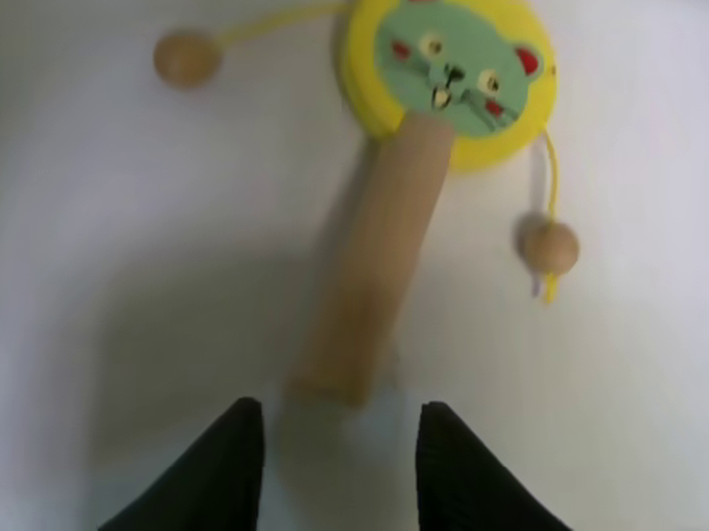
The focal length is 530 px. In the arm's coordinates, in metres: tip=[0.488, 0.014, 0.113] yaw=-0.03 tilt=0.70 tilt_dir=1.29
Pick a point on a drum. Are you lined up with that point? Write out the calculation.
Drum: at (446, 58)
Going straight down, the gripper lands at: (335, 405)
Gap right in the picture ~ 0.028 m
Gap up in the picture ~ 0.082 m
Picture right, in the arm's axes = (cos(yaw), sin(yaw)) = (cos(-0.03), sin(-0.03)) = (1.000, -0.030)
Picture up, in the arm's axes = (-sin(yaw), cos(yaw)) = (0.030, 1.000)
Move = gap right * picture right + gap up * picture up = 0.028 * (1.000, -0.030) + 0.082 * (0.030, 1.000) = (0.030, 0.081) m
Goal = tip + move = (0.488, 0.014) + (0.030, 0.081) = (0.518, 0.095) m
Distance to move = sqrt(0.030**2 + 0.081**2) = 0.086 m
Lined up (within 0.02 m)? 0.086 >= 0.02, so no
